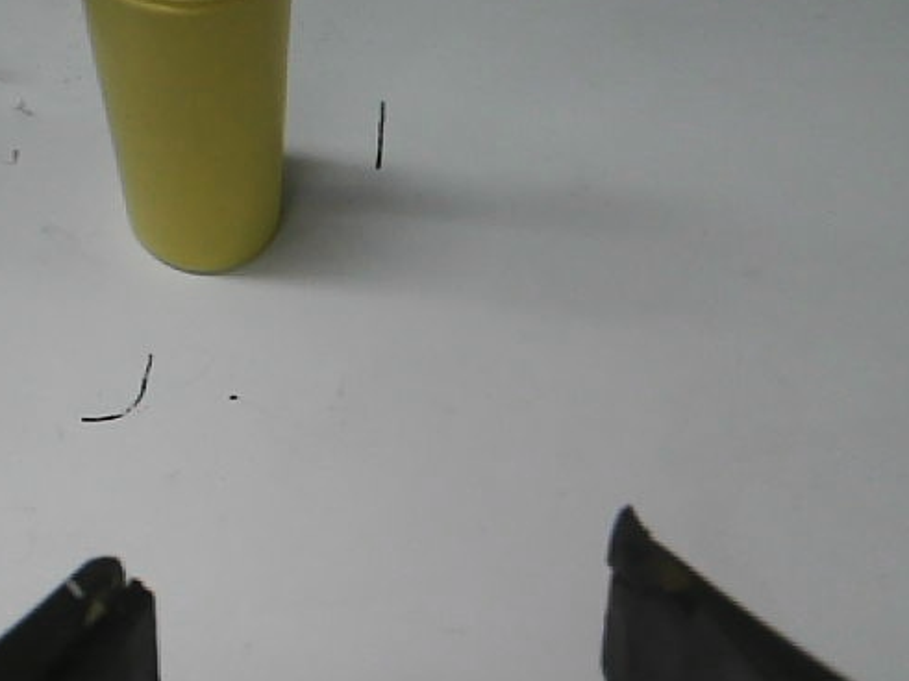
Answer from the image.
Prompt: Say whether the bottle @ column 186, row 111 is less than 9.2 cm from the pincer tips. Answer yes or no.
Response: No.

